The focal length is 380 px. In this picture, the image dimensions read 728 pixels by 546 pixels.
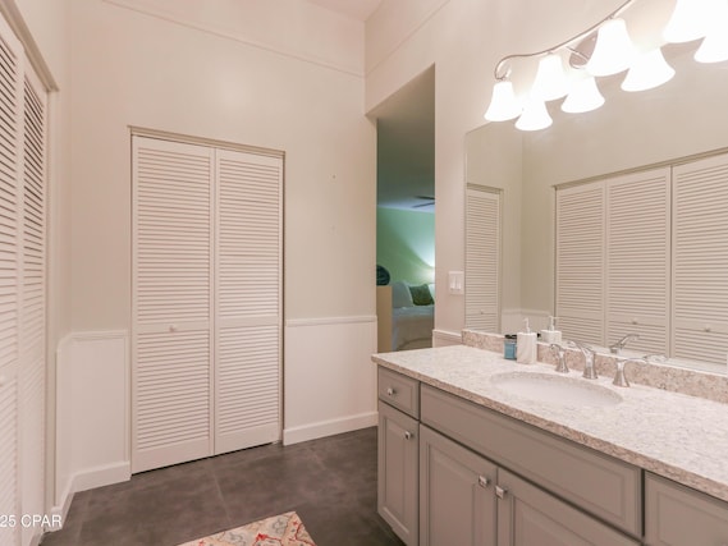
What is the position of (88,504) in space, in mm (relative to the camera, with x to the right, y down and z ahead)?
(-1515, 1278, 2182)

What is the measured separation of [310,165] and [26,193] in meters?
1.76

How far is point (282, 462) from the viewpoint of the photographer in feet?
8.66

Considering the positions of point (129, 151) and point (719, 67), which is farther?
point (129, 151)

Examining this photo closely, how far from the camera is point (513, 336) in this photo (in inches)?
69.9

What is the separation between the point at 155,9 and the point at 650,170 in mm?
2934

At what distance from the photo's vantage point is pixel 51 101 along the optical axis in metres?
1.97

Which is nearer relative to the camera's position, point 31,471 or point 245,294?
point 31,471

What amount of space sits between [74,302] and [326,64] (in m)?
2.42

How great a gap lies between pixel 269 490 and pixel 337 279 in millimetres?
1530

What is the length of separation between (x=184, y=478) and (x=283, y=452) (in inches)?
25.3

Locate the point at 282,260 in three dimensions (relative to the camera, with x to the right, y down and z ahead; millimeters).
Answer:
(-618, -97, 2945)

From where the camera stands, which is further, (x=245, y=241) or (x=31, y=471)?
(x=245, y=241)

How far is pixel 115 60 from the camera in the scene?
7.88 feet

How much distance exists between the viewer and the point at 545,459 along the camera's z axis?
1.05m

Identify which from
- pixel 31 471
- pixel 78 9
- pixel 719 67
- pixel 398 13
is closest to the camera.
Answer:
pixel 719 67

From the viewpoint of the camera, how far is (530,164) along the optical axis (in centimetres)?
183

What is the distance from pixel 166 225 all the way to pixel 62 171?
23.9 inches

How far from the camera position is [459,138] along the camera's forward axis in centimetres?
221

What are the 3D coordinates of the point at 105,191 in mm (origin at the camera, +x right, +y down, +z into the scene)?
(-1551, -493, 2375)

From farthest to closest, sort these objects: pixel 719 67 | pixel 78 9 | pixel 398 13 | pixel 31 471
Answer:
pixel 398 13, pixel 78 9, pixel 31 471, pixel 719 67

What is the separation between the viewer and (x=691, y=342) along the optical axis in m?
1.23

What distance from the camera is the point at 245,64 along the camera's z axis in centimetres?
277
